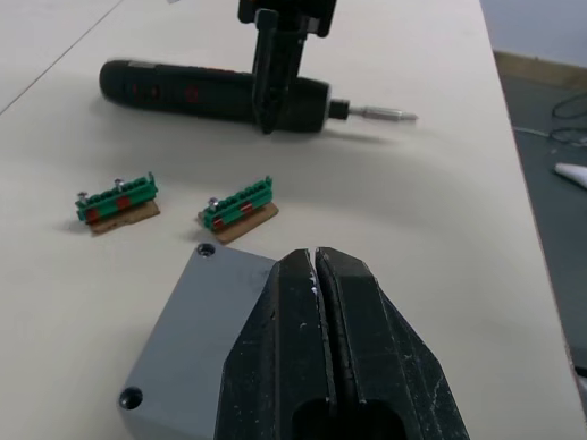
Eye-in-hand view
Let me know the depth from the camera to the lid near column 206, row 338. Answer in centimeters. 16.2cm
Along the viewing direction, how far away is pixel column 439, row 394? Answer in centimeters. 6.1cm
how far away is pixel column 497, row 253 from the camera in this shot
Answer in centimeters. 28.4cm
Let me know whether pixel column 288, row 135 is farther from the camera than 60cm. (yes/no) No
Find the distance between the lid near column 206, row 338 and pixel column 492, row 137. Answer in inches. 11.9in
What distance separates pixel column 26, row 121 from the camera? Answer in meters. 0.322m
